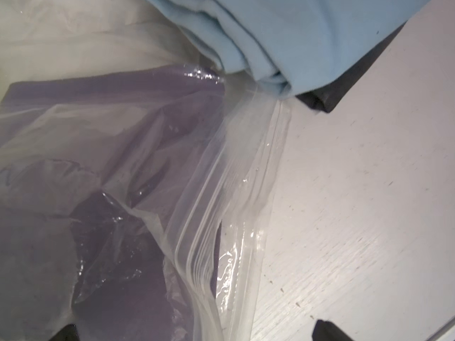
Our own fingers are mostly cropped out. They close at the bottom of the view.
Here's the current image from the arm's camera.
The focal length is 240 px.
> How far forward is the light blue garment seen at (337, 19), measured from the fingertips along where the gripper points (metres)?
0.135
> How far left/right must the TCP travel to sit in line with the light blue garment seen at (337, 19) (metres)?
right by 0.094
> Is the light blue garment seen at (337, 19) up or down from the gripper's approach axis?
up
